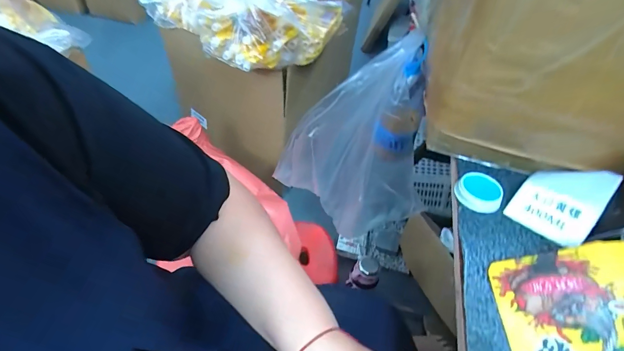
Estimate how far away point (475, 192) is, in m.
0.463
